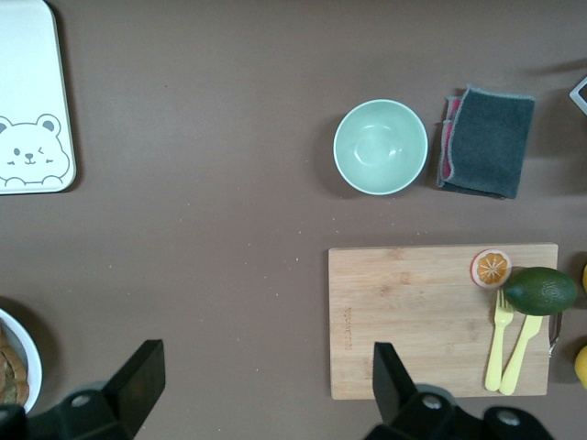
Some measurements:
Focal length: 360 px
**how much do we shift the wrist sideways to center the fingers on the green bowl located at column 381, row 147**
Right 132 mm

**how much left or right till im lined up with the cutting board located at column 413, row 321**
Right 189 mm

**gripper pushed 100 mm where it points... still short of the avocado located at column 541, row 290? Yes or no?**
Yes

**The orange slice located at column 491, row 267 sits on which side of the fingers, left or right?**
Right

**How far must you still advance to be level with the orange slice located at column 491, row 267?**
337 mm

**Would the green bowl located at column 381, row 147 remain out ahead of the end effector after it moves 200 mm forward? Yes or no?**
Yes

